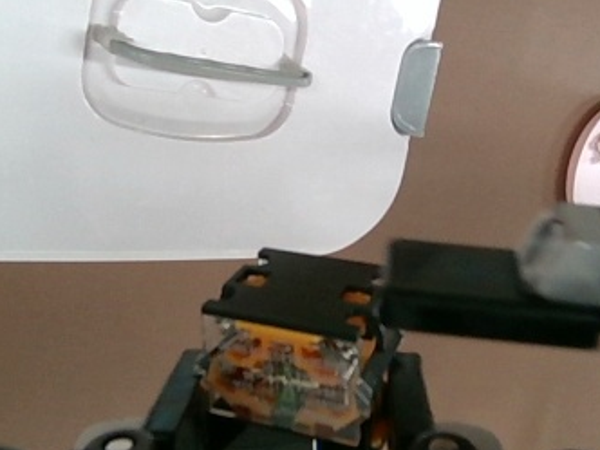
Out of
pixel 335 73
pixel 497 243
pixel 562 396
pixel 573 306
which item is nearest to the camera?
pixel 573 306

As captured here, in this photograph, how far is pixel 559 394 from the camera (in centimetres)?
95.6

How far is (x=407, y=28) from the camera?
0.432 metres

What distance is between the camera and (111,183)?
1.207ft

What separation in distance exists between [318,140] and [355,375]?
314 mm

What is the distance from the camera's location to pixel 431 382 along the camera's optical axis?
80.6 cm

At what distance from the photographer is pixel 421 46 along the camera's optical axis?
0.439 metres

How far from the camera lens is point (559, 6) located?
72.2 cm

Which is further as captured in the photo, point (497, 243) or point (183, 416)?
point (497, 243)

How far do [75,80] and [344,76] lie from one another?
0.524 feet

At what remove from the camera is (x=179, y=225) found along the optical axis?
0.398 meters

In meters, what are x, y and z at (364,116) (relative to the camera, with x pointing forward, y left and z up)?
(0.438, -0.041, 0.069)

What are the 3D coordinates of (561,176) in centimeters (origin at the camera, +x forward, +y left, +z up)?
(81.4, -31.1, 5.8)

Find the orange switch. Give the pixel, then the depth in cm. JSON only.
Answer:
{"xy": [291, 358], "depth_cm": 12.7}

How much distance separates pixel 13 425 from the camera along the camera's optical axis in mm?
552

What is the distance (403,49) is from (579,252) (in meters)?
0.339

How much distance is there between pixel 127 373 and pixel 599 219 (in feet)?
1.692

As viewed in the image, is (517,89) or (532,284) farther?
(517,89)
